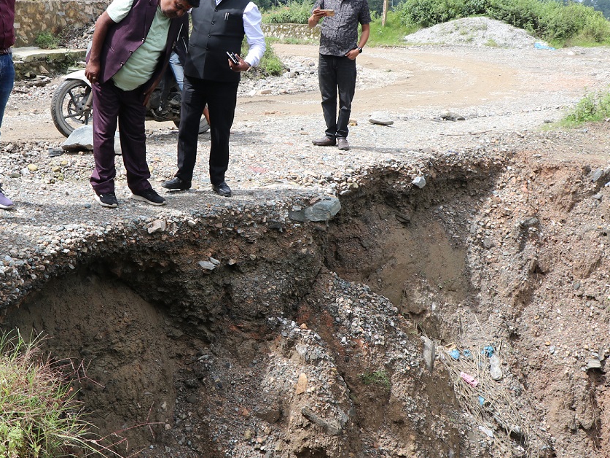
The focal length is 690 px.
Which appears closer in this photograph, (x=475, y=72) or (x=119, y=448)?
(x=119, y=448)

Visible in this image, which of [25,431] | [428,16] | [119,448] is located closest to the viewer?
[25,431]

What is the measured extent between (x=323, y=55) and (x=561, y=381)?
374 centimetres

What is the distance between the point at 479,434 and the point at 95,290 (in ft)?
10.3

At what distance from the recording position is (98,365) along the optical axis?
4.23 meters

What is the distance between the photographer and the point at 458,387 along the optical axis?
5.81 metres

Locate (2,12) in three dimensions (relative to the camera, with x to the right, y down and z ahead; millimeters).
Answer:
(-1942, -1396, 4224)

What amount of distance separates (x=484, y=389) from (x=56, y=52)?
10.2 m

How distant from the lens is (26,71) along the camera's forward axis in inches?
471

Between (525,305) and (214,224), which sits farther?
(525,305)

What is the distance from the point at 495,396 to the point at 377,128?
3.65 metres

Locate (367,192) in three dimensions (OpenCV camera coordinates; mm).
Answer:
(526, -314, 6120)

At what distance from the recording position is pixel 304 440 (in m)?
4.52

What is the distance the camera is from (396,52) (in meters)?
18.4

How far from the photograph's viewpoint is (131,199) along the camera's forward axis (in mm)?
5039

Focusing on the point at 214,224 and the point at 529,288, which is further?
the point at 529,288

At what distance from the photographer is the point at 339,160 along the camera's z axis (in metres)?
6.53

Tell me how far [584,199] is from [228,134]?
363cm

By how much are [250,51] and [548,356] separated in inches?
150

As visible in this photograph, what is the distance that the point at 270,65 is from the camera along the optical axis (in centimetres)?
1372

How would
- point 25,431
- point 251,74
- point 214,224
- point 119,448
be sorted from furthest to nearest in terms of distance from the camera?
point 251,74 > point 214,224 > point 119,448 > point 25,431

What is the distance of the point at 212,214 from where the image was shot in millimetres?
4884

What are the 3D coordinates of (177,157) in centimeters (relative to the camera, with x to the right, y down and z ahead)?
(-111, -62, 589)
